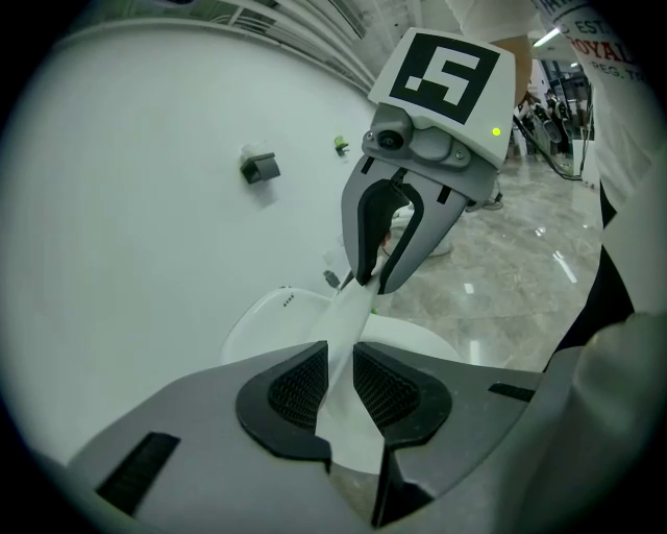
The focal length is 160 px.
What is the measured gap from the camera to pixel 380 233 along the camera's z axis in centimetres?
15.1

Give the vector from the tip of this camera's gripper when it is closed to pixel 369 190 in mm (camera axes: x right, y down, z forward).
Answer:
(20, -118, 20)

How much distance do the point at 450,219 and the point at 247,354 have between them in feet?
1.574

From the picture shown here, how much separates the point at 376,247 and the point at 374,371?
104 millimetres

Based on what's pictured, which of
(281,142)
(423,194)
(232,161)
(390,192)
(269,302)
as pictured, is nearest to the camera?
(423,194)

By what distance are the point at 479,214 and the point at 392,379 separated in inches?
76.88

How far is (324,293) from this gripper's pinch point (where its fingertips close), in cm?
100.0

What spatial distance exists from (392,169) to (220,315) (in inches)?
29.38

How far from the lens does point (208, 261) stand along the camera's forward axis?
0.537 m

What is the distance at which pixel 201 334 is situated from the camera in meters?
0.473

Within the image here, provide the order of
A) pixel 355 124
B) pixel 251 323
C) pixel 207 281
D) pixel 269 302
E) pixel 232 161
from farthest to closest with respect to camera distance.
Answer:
pixel 355 124 > pixel 232 161 > pixel 207 281 > pixel 269 302 > pixel 251 323

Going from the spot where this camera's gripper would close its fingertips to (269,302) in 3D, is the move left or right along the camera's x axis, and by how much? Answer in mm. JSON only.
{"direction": "left", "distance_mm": 210}

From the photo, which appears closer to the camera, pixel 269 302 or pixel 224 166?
pixel 269 302

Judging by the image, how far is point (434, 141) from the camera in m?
0.085

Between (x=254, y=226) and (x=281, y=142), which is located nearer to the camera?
(x=254, y=226)

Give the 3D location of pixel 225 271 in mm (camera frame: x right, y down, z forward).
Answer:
(-479, 33, 593)

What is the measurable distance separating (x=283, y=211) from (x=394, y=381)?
0.951m

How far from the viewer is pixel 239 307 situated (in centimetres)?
62.2

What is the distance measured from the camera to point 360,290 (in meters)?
0.147

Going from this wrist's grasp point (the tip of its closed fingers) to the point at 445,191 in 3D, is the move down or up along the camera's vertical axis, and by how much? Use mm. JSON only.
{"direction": "up", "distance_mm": 107}

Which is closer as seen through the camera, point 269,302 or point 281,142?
point 269,302

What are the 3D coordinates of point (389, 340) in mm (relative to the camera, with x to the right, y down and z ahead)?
(132, 197, 370)

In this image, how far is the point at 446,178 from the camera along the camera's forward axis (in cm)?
9.2

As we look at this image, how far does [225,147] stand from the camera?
0.578 m

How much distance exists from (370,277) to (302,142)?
1.337 m

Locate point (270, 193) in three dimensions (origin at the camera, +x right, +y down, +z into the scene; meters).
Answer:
(-0.375, -0.395, 0.800)

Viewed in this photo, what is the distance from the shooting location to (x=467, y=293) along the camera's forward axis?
760 millimetres
